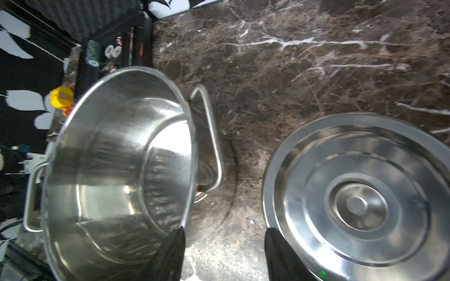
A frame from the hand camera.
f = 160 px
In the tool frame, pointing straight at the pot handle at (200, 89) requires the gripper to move up.
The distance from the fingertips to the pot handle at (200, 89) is 0.12 m.
